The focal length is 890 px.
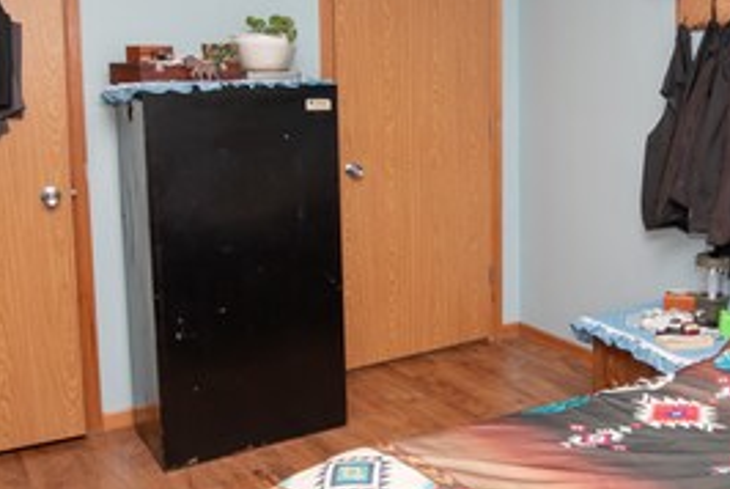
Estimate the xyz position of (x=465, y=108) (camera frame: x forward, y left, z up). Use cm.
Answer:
(428, -49, 66)

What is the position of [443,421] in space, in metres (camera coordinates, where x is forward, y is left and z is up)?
(3.63, -0.33, -0.70)

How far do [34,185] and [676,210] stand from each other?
2.35 meters

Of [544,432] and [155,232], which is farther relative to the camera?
[155,232]

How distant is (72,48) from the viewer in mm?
3482

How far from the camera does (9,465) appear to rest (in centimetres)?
359

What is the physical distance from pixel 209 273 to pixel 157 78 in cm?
71

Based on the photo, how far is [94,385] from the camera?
3.76 m

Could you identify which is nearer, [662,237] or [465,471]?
[465,471]

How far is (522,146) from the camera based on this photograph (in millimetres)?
4446

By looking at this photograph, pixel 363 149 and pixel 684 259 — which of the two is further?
pixel 363 149

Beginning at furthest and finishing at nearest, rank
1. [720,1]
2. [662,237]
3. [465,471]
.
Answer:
[662,237], [720,1], [465,471]

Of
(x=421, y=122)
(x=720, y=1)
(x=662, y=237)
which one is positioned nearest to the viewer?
(x=720, y=1)

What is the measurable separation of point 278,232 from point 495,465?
1697mm

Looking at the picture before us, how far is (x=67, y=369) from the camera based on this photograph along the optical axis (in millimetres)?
3709

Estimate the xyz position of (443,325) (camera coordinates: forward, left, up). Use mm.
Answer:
(4452, -402, -394)

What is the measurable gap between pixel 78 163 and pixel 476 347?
2023 millimetres

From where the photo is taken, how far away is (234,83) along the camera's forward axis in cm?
325

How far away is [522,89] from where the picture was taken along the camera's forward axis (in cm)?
437

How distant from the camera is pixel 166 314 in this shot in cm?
330

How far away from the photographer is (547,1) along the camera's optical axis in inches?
161

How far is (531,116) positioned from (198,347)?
6.39ft

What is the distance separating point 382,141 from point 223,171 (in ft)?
3.43
